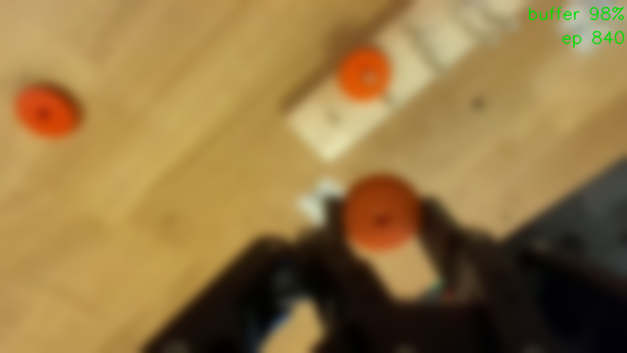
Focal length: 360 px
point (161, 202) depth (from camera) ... 0.309 metres
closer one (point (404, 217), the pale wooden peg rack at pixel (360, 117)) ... point (404, 217)
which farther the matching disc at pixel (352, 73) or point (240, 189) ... point (240, 189)
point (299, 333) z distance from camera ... 0.422 metres
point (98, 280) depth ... 0.345 metres
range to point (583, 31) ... 0.274 metres
